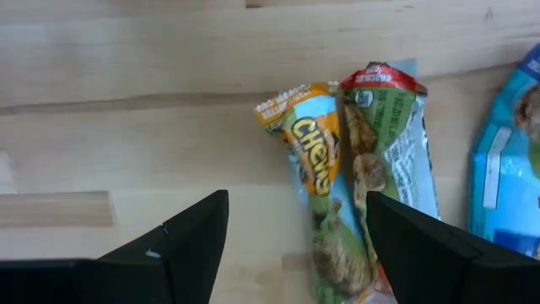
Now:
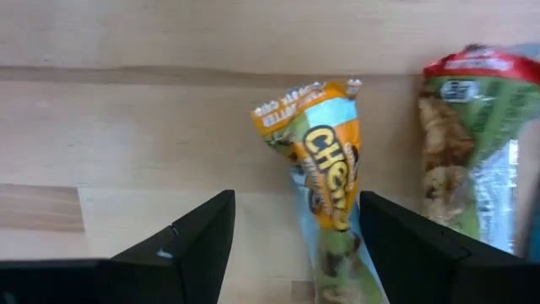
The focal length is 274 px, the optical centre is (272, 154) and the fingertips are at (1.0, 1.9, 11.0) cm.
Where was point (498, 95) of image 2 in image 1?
[386, 100]
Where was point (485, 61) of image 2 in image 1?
[375, 75]
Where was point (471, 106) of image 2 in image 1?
[371, 110]
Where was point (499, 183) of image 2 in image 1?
[409, 164]
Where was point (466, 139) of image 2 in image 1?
[371, 134]
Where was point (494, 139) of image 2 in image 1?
[389, 132]
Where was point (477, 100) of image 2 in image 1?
[374, 104]
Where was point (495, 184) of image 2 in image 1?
[408, 164]
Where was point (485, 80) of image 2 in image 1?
[377, 90]
